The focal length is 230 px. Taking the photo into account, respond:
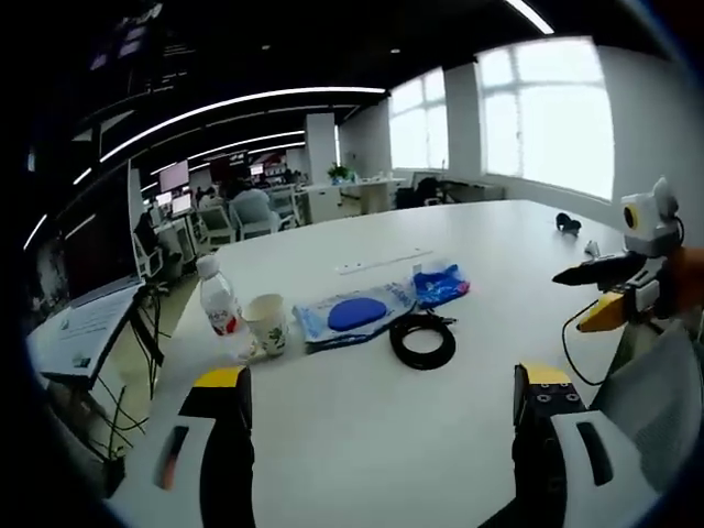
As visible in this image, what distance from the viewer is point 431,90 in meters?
2.900

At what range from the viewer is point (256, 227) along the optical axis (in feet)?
6.911

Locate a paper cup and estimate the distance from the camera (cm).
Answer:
(266,325), 30.5 cm

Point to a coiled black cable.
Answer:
(424, 342)

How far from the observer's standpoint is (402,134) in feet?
12.989

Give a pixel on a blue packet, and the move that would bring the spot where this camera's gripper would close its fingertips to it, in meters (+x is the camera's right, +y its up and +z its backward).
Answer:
[441, 285], offset (0.144, 0.021, -0.356)

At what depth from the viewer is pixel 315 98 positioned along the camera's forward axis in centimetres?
399.8

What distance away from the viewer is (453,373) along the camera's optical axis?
290 millimetres

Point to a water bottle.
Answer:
(218, 308)

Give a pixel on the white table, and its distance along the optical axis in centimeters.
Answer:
(363, 429), 22.5 centimeters

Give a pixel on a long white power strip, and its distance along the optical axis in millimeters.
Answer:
[385, 261], 652 millimeters

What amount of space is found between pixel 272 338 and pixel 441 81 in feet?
13.244

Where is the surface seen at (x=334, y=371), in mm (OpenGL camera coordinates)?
(-58, -144, -312)

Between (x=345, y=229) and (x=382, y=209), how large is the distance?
108.31 inches

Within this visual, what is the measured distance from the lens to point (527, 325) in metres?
0.356

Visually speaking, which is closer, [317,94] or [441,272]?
[441,272]

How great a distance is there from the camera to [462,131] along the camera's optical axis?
8.747ft

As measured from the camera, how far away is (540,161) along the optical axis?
187.8 centimetres

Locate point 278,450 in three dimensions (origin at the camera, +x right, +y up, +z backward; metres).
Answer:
(-0.111, -0.206, -0.192)

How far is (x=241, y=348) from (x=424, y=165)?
4.080 metres

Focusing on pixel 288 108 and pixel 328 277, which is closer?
pixel 328 277

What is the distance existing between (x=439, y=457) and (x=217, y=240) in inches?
110.47

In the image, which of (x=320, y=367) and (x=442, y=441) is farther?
(x=320, y=367)
